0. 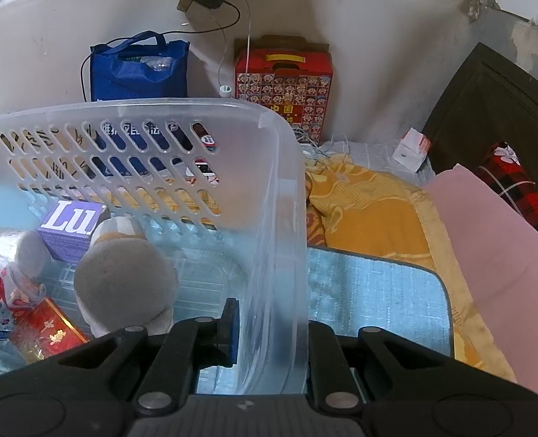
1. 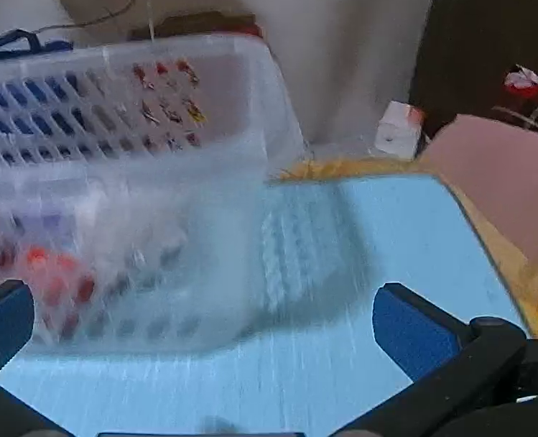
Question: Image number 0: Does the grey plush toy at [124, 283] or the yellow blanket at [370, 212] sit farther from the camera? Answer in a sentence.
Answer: Between the grey plush toy at [124, 283] and the yellow blanket at [370, 212], the one lying at greater depth is the yellow blanket.

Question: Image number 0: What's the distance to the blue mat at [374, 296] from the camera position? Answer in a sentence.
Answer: Measured from the camera, the blue mat at [374, 296] is 22.7 cm away.

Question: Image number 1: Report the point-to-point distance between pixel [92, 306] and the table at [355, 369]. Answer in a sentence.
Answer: The actual distance between pixel [92, 306] and the table at [355, 369] is close to 13.2 cm.

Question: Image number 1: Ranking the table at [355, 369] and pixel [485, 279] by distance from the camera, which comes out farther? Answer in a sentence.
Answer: Between the table at [355, 369] and pixel [485, 279], the object deeper in the scene is pixel [485, 279].

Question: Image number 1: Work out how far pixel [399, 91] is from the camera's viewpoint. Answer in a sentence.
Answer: The estimated depth of pixel [399, 91] from the camera is 122.1 cm.

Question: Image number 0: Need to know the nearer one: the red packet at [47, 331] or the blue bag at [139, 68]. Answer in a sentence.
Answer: Between the red packet at [47, 331] and the blue bag at [139, 68], the one closer to the camera is the red packet.

